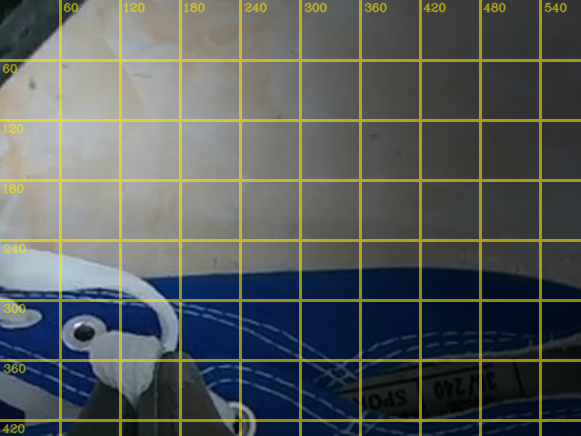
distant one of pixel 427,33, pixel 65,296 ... pixel 427,33
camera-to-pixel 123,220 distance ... 25 centimeters
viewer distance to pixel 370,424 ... 18 centimeters
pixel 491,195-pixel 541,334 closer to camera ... pixel 541,334
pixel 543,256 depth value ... 26 centimeters
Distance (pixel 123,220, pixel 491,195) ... 11 centimeters
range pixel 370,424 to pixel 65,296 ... 7 centimeters
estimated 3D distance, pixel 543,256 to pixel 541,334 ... 7 centimeters
